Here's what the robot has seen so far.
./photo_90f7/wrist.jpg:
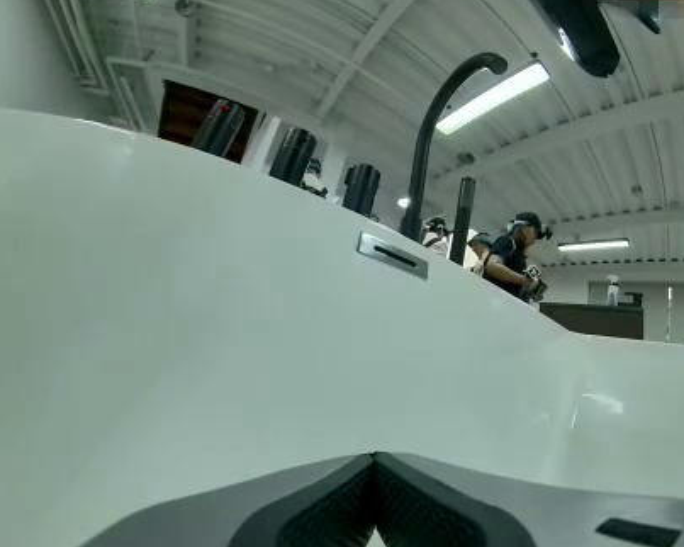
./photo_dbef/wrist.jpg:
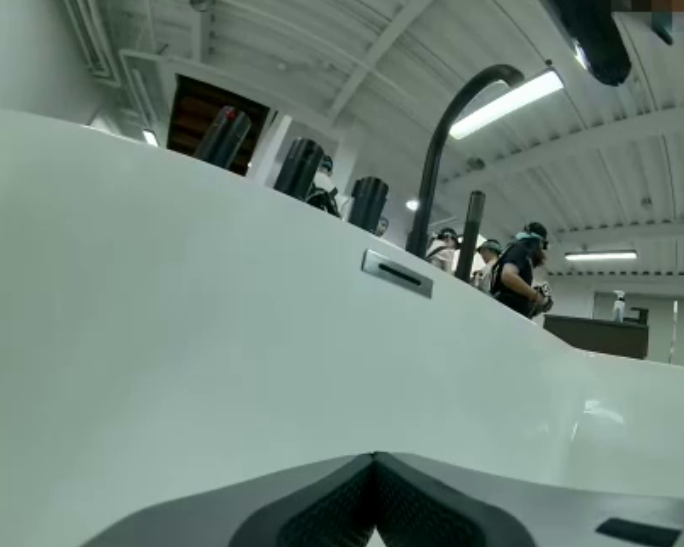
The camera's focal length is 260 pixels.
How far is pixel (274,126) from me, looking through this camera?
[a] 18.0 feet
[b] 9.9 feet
b
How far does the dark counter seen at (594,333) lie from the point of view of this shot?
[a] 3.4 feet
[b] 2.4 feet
b
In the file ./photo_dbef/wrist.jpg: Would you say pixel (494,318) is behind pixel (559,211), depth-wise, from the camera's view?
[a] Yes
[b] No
b
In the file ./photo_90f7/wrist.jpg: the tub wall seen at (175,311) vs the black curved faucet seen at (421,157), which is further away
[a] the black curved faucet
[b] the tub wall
a
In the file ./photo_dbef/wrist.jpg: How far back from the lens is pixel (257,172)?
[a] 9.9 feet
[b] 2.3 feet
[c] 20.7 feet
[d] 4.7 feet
a
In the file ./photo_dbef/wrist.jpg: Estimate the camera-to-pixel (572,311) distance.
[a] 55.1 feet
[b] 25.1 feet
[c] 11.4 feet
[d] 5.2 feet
c
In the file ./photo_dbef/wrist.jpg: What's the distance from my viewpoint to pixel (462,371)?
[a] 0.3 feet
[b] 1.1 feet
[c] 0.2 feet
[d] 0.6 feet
b
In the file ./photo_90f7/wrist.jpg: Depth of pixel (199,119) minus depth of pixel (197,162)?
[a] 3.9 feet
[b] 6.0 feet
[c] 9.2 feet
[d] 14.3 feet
c
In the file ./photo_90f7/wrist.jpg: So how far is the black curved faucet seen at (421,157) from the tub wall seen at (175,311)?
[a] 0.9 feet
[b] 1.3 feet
b
